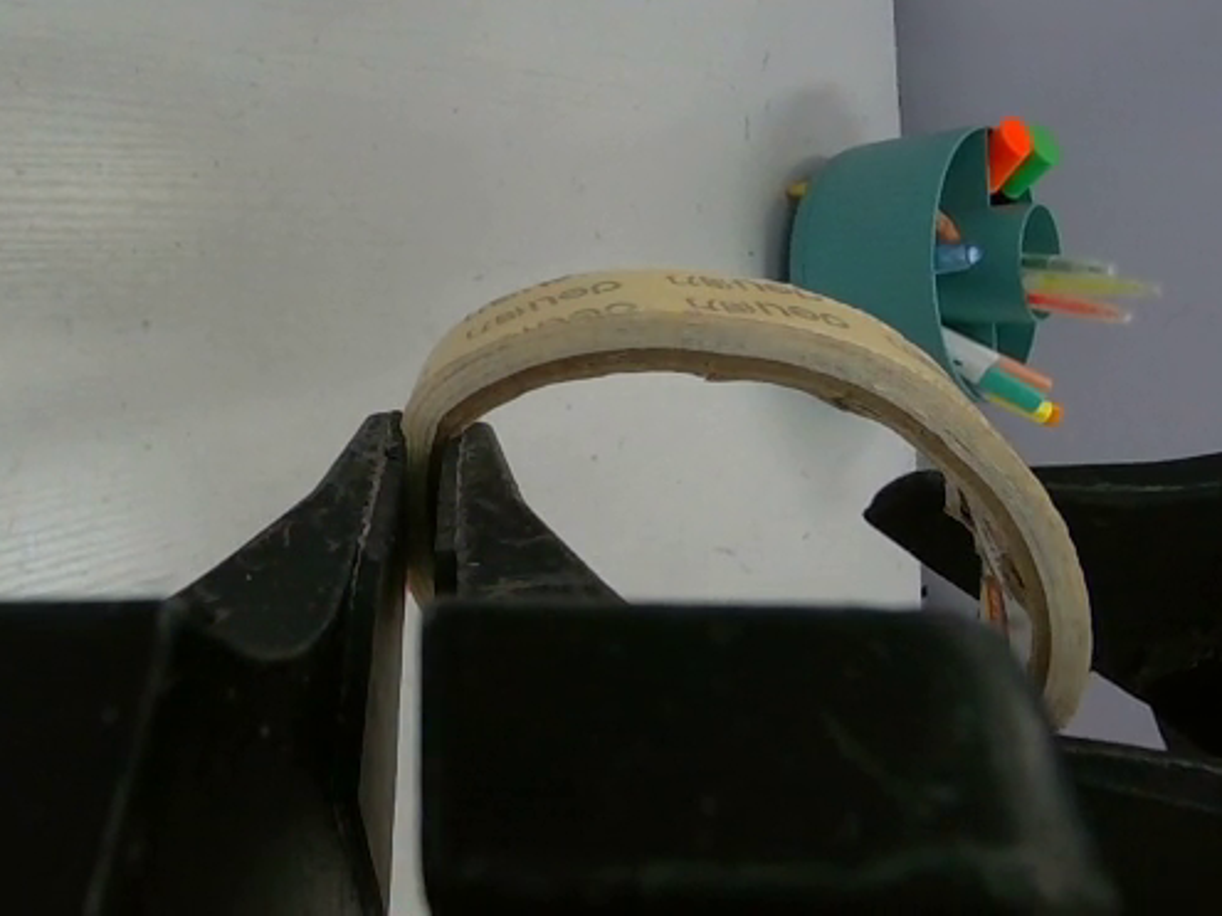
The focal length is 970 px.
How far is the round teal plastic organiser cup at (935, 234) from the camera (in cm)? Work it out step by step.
Real size ≈ 11.9 cm
Endpoints: (824, 164), (1022, 290)
Apparent size = sqrt((1022 - 824)^2 + (290 - 164)^2) = 235 px
Depth = focal length * real size / apparent size = 970 * 11.9 / 235 = 49.1 cm
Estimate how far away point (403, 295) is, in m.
0.38
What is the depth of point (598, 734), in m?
0.03
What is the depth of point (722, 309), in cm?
12.5
